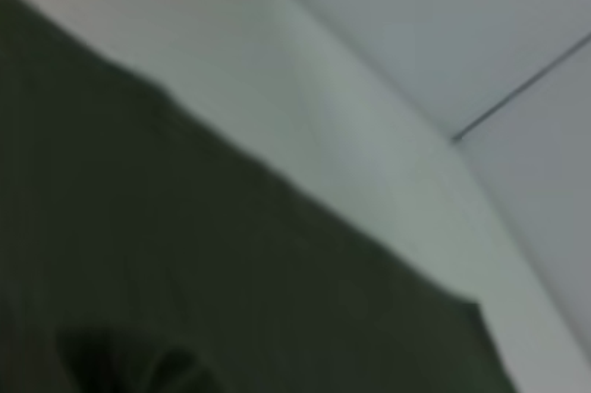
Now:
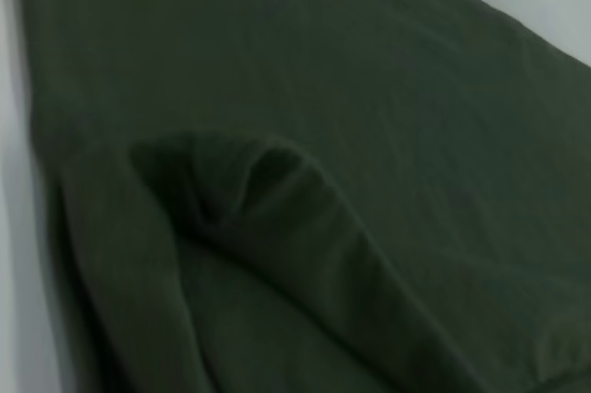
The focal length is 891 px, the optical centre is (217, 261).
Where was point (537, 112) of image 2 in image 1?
[400, 326]
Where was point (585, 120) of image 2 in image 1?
[442, 337]
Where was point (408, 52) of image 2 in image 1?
[292, 266]
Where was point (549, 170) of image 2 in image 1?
[408, 379]
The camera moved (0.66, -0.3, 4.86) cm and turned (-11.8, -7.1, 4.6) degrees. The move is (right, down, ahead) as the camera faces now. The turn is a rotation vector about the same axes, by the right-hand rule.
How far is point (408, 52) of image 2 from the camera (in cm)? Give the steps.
In image 1: (292, 266)
Lens distortion: small
With the camera's turn undone = (292, 266) rotated by (11.8, 7.1, -4.6) degrees = (401, 67)
Shift in y = 67 − 52 = 15 px
Pixels from centre = 67 − 261 = -194 px
Depth = (focal length × move down − pixels from centre × move ahead) ÷ shift = (891 × (-0.3) − (-194) × 4.86) ÷ 15 = (-267.3 − (-942.84)) ÷ 15 = 675.54 ÷ 15 = 45.0 cm
